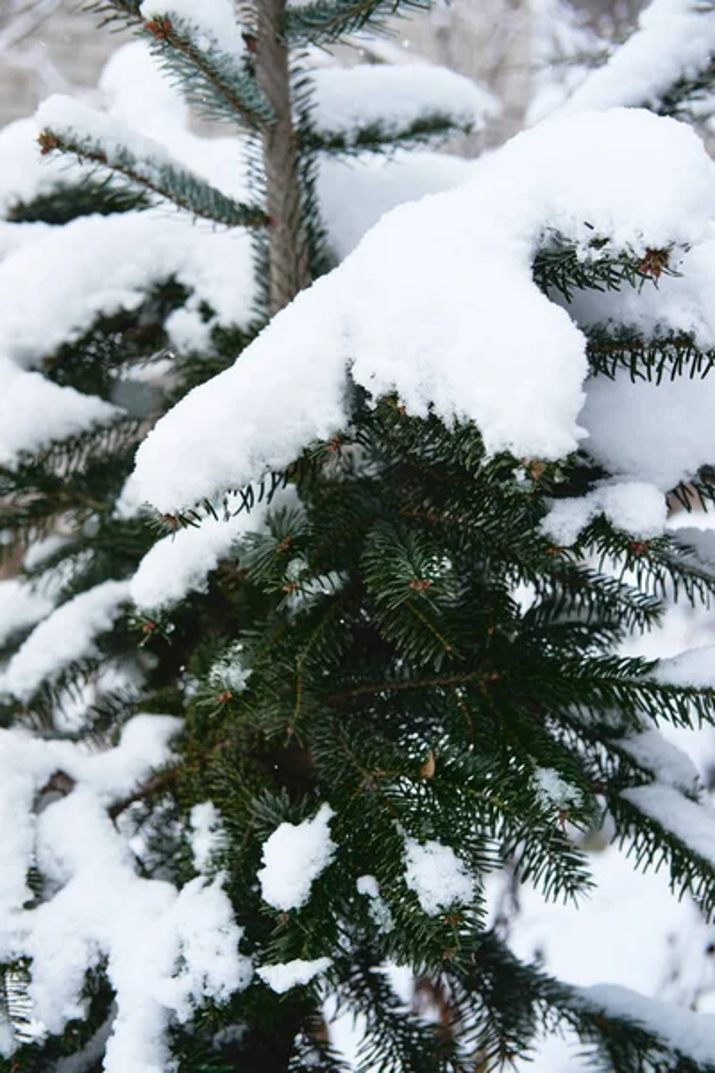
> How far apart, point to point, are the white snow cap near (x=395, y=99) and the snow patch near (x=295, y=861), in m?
Around 0.618 m, point to point.
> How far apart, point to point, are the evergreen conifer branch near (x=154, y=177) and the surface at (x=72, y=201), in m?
Around 0.219 m, point to point.
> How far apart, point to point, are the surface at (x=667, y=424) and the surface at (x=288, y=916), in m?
Around 0.365 m, point to point.
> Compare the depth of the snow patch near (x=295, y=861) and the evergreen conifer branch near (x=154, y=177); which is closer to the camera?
That's the snow patch.
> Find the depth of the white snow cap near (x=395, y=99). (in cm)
It's about 85.5 cm away.
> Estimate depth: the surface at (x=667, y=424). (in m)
It's about 0.617 m away.
